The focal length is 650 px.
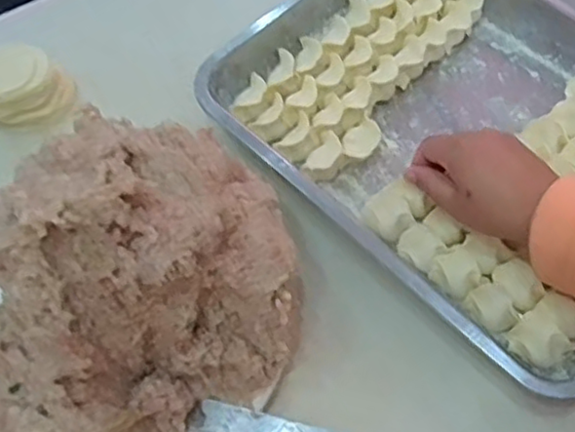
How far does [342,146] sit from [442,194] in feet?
0.340

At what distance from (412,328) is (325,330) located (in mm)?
65

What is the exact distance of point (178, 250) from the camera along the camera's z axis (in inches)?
15.98

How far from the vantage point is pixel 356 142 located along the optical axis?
0.531 m

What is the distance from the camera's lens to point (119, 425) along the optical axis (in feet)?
1.378

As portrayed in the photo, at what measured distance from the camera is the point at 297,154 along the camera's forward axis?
549 millimetres

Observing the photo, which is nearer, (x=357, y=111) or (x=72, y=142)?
(x=72, y=142)

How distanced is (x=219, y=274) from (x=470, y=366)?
0.190 meters

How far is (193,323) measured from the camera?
0.443 metres

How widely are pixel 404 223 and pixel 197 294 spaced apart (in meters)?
0.164

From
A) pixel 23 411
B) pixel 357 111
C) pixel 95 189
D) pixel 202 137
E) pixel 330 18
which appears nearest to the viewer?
pixel 95 189

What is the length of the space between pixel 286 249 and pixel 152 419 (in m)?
0.142

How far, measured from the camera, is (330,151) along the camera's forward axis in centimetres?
53.0

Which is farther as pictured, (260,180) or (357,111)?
(357,111)

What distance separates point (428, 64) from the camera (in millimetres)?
581

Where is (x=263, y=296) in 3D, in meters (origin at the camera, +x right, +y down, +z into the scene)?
(-0.014, 0.052, 0.435)

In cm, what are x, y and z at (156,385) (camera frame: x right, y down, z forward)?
(-8.2, 10.8, 44.3)

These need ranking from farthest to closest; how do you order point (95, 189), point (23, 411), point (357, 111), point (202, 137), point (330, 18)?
point (330, 18) > point (357, 111) > point (202, 137) > point (23, 411) > point (95, 189)

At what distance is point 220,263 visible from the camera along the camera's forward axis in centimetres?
43.5

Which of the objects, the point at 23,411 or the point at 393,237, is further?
the point at 393,237

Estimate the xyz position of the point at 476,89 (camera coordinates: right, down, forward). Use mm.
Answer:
(171, -115, 573)

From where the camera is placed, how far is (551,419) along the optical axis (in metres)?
0.440

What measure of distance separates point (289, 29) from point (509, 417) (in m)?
0.376
